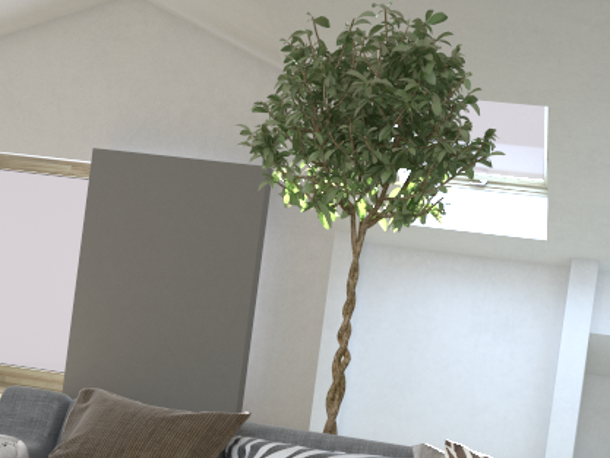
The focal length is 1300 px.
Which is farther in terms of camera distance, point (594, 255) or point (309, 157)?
point (594, 255)

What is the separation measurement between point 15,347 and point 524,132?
5487 millimetres

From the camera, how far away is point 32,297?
1214 cm

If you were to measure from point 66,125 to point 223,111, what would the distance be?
1.49m

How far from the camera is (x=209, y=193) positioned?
37.1ft

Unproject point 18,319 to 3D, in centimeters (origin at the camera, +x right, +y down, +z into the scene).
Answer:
(-268, 85, 1215)

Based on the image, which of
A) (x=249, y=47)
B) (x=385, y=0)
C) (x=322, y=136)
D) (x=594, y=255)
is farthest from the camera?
(x=249, y=47)

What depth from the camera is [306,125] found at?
13.0 ft

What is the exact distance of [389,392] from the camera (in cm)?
1024

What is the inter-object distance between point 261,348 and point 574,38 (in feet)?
16.1

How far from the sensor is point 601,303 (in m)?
9.94

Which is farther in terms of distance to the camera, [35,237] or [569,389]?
[35,237]

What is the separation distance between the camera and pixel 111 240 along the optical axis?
37.6 ft

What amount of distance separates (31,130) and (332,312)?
363cm

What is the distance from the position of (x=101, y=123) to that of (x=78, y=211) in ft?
2.80

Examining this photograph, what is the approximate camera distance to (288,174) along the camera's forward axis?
4043 mm

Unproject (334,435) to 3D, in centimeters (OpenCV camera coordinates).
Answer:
(8, 60, 372)

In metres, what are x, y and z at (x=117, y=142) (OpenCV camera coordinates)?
(-1.69, -0.77, 11.86)

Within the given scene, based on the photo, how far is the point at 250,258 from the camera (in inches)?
439

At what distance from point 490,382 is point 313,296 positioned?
1.96 meters

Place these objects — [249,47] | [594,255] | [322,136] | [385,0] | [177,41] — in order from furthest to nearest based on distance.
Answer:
[177,41]
[249,47]
[594,255]
[385,0]
[322,136]

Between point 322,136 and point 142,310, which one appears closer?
point 322,136

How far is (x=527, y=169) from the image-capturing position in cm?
959
